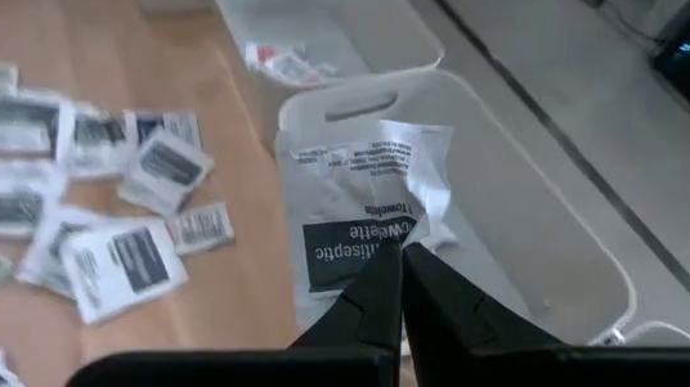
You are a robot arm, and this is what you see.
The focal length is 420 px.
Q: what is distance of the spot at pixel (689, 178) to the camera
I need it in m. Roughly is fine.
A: 1.77 m
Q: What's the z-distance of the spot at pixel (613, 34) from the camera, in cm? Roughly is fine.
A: 238 cm
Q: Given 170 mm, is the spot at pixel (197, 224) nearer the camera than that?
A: No
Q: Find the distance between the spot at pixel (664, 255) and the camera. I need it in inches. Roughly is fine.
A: 58 in
